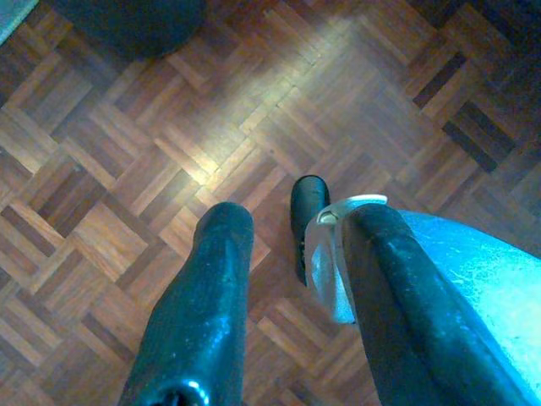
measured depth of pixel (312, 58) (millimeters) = 633
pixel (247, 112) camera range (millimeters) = 637
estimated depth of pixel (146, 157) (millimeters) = 644
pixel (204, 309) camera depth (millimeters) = 57
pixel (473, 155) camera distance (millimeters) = 635
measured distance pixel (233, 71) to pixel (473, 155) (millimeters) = 479
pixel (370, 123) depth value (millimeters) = 634
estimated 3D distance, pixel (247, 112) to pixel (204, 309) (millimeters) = 611
